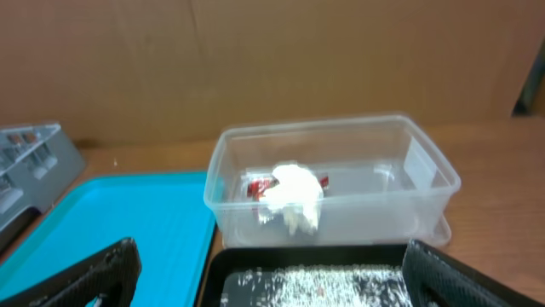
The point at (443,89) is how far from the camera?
Approx. 58.3 centimeters.
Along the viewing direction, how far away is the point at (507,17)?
Approx. 50.2 centimeters.
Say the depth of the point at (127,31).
Approx. 53.6 centimeters.
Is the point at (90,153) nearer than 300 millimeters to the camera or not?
Nope.
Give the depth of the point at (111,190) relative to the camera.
Approx. 54.3 centimeters.
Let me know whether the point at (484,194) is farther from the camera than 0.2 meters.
Yep.
